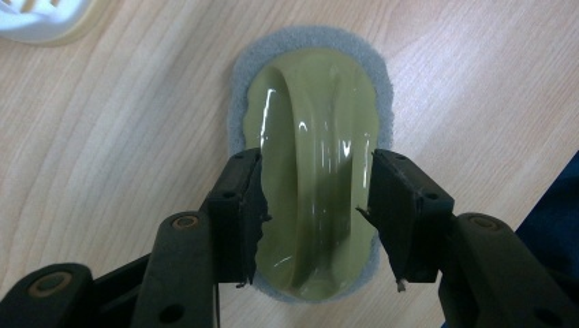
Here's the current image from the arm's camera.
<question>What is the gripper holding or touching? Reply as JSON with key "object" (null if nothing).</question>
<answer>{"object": "green-handled scrubber"}</answer>
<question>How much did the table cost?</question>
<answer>Can't tell from the photo</answer>
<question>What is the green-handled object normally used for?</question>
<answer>Scrubbing surfaces clean</answer>
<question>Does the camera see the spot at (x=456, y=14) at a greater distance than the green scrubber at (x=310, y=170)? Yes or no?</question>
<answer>yes</answer>
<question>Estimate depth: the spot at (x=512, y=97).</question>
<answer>Somewhere near 16.4 cm.</answer>
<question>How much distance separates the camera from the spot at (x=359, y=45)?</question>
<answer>That's 15.3 cm.</answer>
